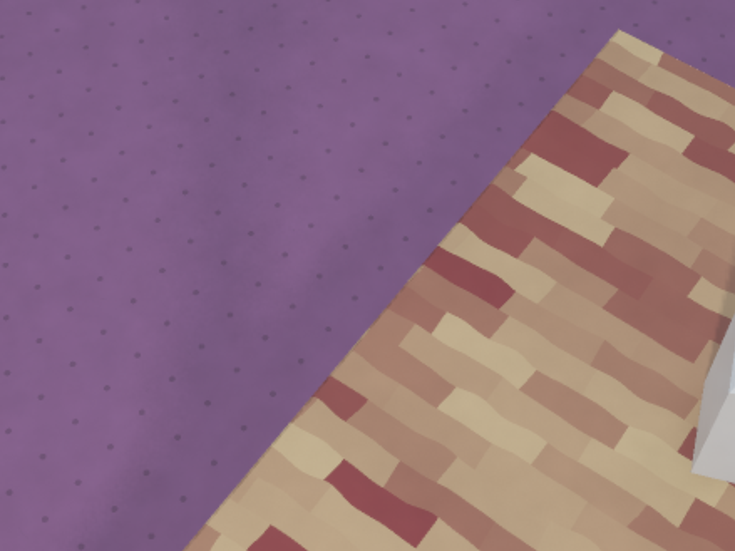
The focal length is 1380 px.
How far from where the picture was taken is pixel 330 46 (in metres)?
1.886

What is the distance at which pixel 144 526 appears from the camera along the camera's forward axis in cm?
151.4

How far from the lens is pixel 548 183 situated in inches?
30.91

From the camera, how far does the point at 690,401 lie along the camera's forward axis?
2.334ft

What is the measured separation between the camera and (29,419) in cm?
158.2

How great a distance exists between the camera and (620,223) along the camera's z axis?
30.33 inches

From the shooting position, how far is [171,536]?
150.8 centimetres

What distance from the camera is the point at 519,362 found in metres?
0.723
